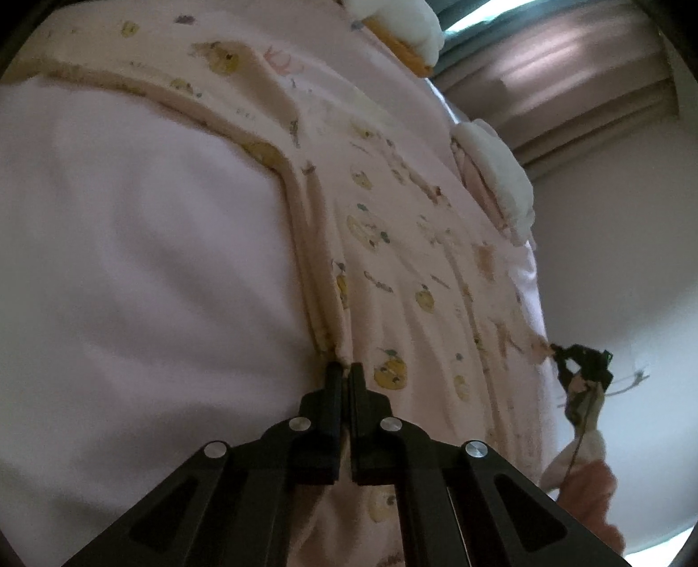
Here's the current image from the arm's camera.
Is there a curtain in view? Yes, at the upper right.
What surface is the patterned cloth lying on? It is lying on what looks like a bed with a pale pinkish sheet.
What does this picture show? A gripper's black jaws are at a peach-coloured cloth with a small yellow print, which lies on a pale sheet, with a curtain and another black gripper in the background.
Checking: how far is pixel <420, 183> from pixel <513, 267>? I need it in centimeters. 42.3 cm
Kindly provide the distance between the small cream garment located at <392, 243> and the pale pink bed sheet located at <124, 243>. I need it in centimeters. 18.4 cm
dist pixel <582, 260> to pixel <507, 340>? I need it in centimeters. 111.1 cm
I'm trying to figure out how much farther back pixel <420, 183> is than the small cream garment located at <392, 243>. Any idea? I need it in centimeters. 11.8 cm
